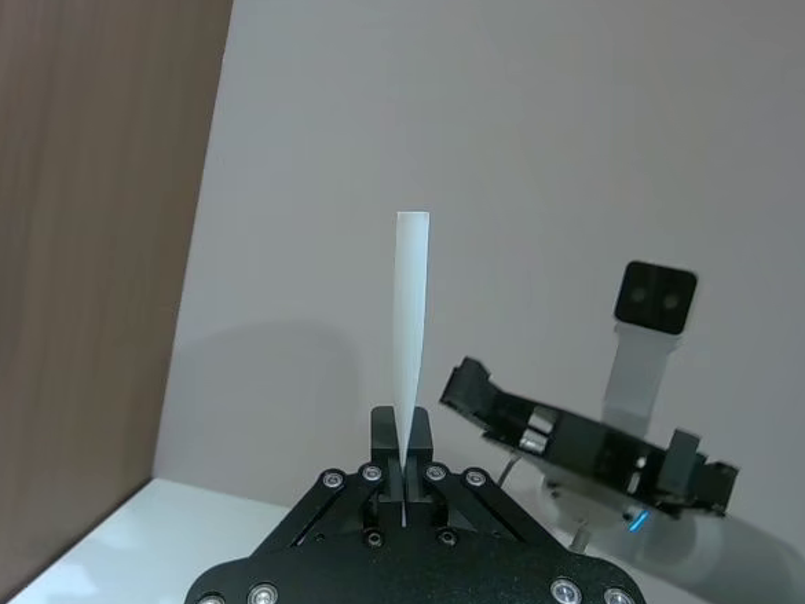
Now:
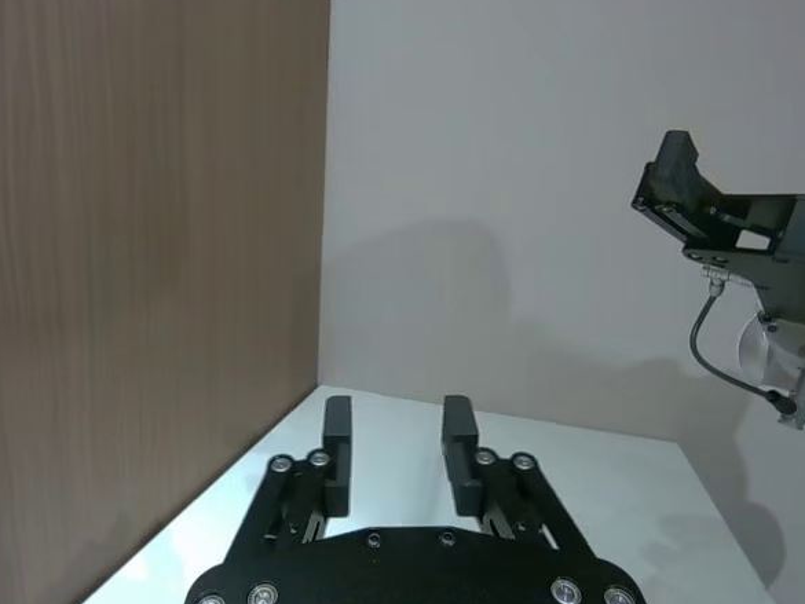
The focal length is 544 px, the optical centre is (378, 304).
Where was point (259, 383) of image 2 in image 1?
[81, 482]
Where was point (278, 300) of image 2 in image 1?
[116, 393]
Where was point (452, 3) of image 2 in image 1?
[327, 133]
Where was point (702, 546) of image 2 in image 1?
out of view
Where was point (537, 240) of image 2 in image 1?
[384, 354]
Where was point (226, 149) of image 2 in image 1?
[80, 243]
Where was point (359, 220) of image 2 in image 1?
[216, 316]
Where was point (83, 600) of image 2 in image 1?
out of view
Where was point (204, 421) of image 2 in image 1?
[5, 531]
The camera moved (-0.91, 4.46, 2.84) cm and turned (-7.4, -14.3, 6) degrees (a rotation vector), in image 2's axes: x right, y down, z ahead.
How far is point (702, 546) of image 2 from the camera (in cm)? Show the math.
Match in image 1: out of view, so can't triangulate
Estimated depth: about 51.9 cm
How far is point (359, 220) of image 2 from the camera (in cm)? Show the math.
Match in image 1: (216, 316)
Lens distortion: small
Corrected for the turn = (216, 316) rotated by (7.4, 14.3, -6) degrees = (354, 256)
Disparity in y = 256 - 220 = 36 px
Pixels from centre = 256 - 304 = -48 px
Depth = (focal length * move down - pixels from centre * move ahead) / disparity = (544 * 4.46 - (-48) * 2.84) / 36 = (2426.24 - (-136.32)) / 36 = 2562.56 / 36 = 71.2 cm
